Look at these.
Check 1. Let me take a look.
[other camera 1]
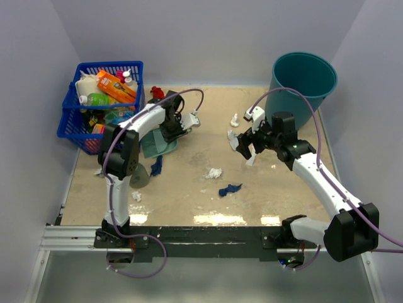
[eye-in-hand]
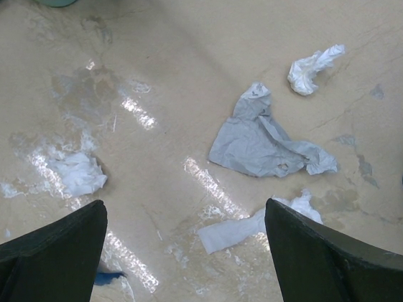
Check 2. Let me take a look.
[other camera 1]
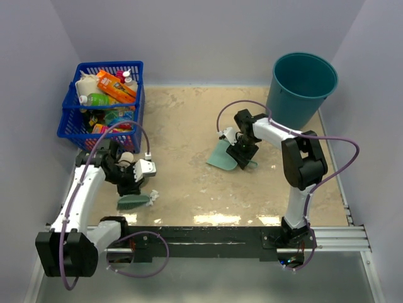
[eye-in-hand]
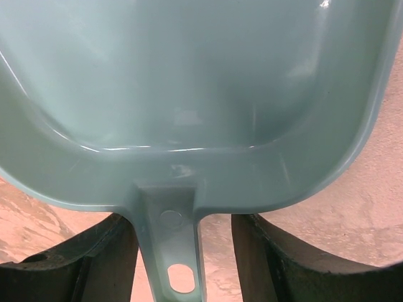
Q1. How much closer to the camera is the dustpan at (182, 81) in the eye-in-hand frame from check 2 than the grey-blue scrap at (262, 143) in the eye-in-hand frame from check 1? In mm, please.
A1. 205

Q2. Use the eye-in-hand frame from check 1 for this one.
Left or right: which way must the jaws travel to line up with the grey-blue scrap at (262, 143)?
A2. right

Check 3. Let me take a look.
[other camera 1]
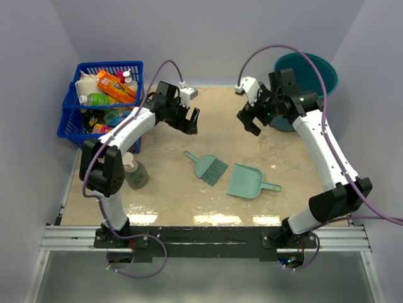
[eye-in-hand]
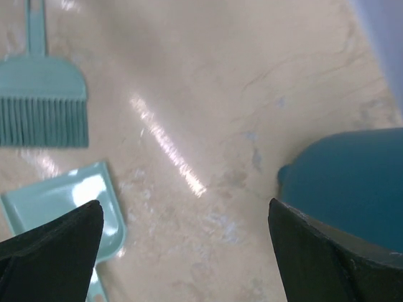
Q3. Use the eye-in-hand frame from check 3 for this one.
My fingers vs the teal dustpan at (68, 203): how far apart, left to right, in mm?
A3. left 166

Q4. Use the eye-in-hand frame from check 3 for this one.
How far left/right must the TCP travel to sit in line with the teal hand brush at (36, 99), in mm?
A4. left 195

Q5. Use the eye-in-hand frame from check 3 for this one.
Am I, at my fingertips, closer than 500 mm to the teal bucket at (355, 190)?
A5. yes

